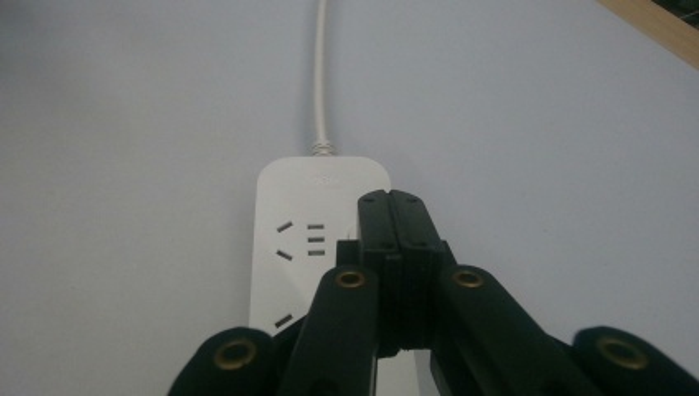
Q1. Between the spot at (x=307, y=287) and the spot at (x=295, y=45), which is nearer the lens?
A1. the spot at (x=307, y=287)

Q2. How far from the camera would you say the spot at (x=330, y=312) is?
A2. 6.3 cm

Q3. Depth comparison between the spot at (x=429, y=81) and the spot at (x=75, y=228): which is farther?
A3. the spot at (x=429, y=81)

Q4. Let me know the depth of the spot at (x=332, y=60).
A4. 26.2 cm

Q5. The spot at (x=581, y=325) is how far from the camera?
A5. 18.9 cm

